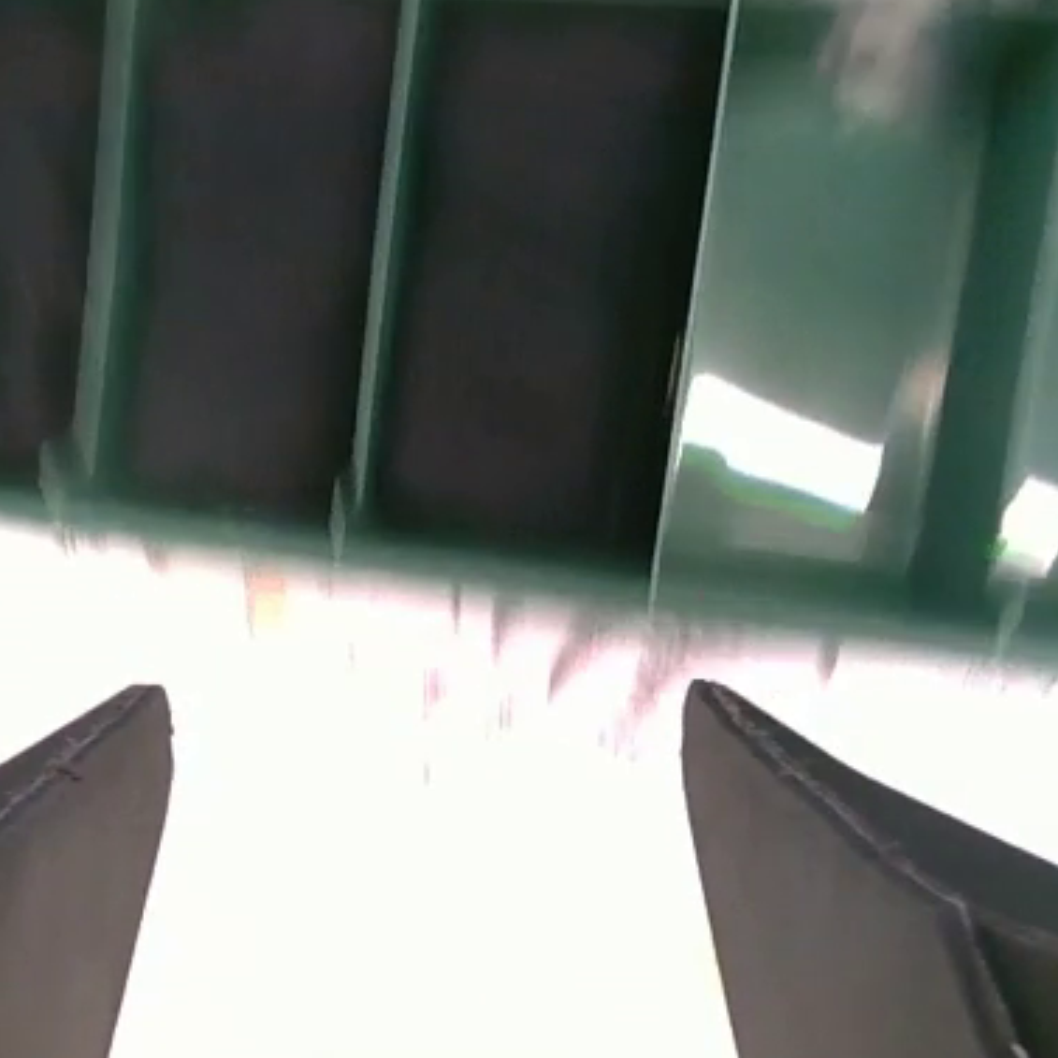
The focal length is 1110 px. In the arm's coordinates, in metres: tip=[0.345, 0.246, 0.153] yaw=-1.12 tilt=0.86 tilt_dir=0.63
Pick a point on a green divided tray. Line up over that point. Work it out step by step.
Green divided tray: pixel (986, 394)
Where the gripper would land: (542, 626)
Gap right in the picture: about 0.092 m
Gap up in the picture: about 0.051 m
Picture right, in the arm's axes = (cos(yaw), sin(yaw)) = (cos(-1.12), sin(-1.12)) = (0.436, -0.900)
Picture up, in the arm's axes = (-sin(yaw), cos(yaw)) = (0.900, 0.436)
Move = gap right * picture right + gap up * picture up = 0.092 * (0.436, -0.900) + 0.051 * (0.900, 0.436) = (0.086, -0.061) m
Goal = tip + move = (0.345, 0.246) + (0.086, -0.061) = (0.431, 0.185) m
Length of the move = sqrt(0.086^2 + (-0.061)^2) = 0.105 m
Already lined up (within 0.02 m)? 0.105 >= 0.02, so no
